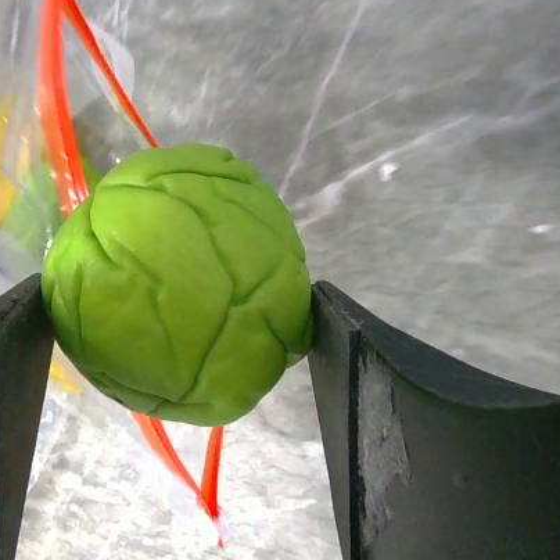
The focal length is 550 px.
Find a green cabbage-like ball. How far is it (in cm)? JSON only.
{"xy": [179, 282], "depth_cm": 12.0}
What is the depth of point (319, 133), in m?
0.309
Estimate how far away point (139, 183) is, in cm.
13.4
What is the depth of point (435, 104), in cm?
28.0
